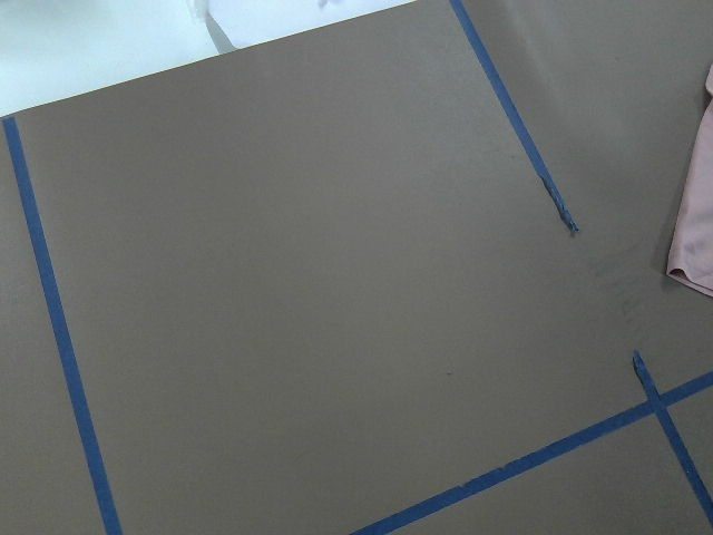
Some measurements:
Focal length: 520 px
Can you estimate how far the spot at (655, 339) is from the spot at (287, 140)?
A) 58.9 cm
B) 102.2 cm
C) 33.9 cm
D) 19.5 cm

C

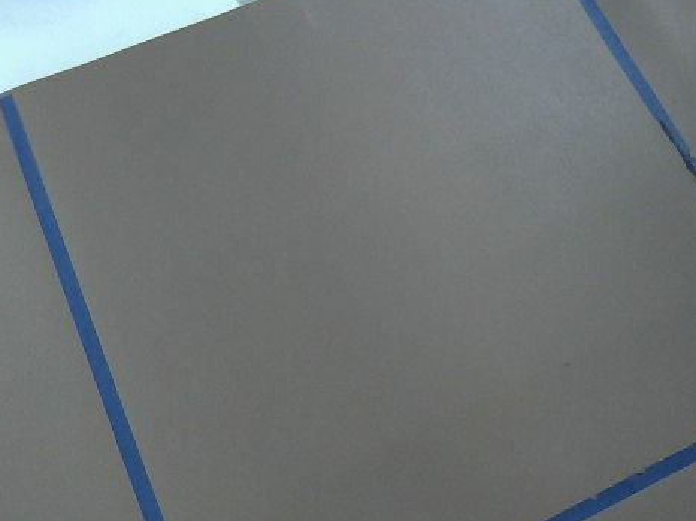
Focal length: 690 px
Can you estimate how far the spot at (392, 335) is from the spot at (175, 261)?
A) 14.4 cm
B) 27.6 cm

A

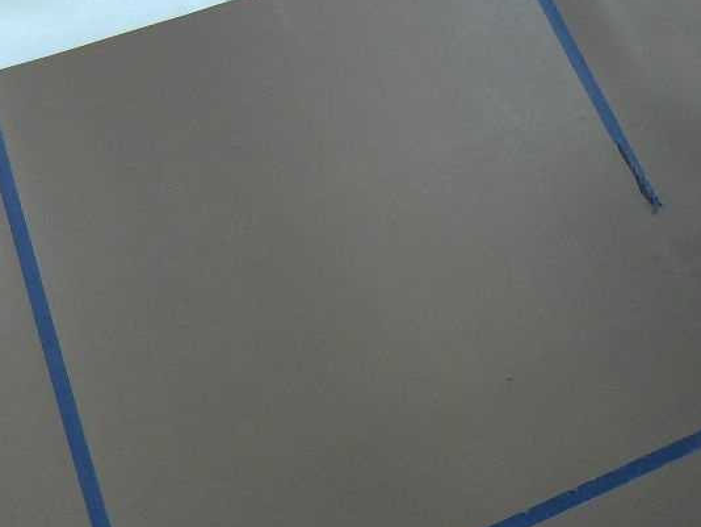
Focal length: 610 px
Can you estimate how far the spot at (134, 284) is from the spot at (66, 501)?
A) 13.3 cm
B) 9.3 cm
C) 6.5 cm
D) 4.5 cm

A

